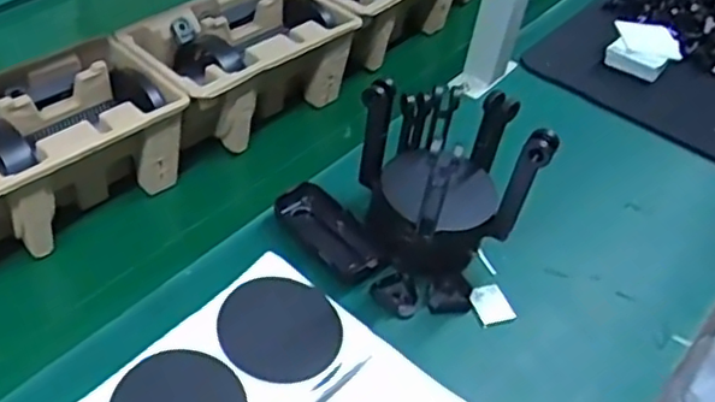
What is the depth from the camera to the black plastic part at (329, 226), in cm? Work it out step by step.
Edge pixels: (287, 191), (372, 275)
Actual span across the view ≈ 10.7 cm
Span in the image = √((372 − 287)² + (275 − 191)²) = 120 px
Focal length ≈ 720 px
Depth = focal length × actual span ÷ span in the image = 720 × 10.7 ÷ 120 = 64.2 cm
